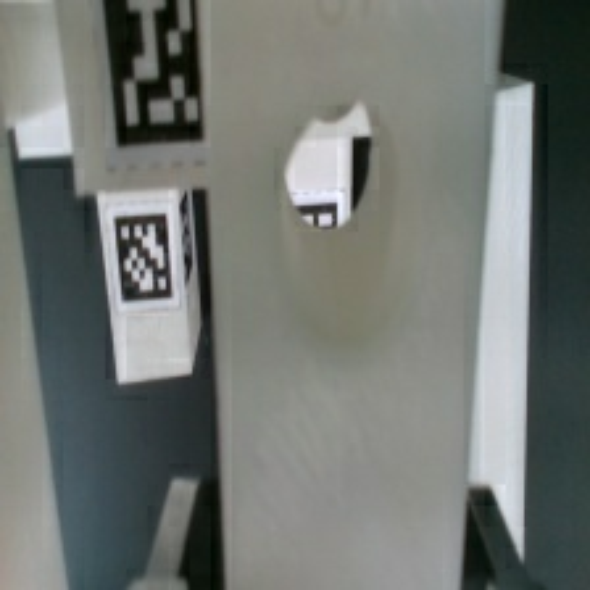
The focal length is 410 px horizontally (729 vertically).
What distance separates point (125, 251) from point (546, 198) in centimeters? 18.9 cm
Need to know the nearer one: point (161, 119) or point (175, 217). point (161, 119)
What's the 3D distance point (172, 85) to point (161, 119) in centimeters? 0.5 cm
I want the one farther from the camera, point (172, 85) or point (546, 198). point (546, 198)
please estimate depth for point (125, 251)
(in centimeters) 17.4 cm
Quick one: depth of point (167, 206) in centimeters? 17.1 cm
